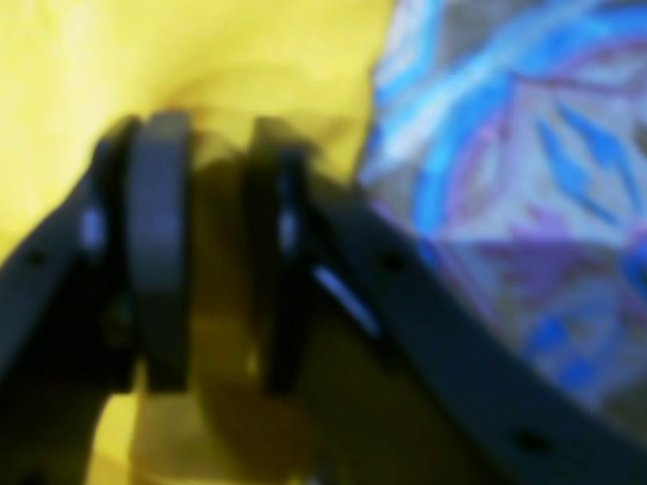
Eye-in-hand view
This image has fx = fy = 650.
**camera to pixel (272, 44) distance pls
Measure in millimeters. No need to be exact. Tell me briefly.**
115 millimetres, roughly.

**Checking: how far is pixel (371, 153) from my camera right now in millimeters? No need to be exact. Answer in a sentence.**
Its depth is about 117 millimetres.

**From the camera's point of view, is pixel (421, 51) more than 71 millimetres away? Reply YES or NO.**
YES

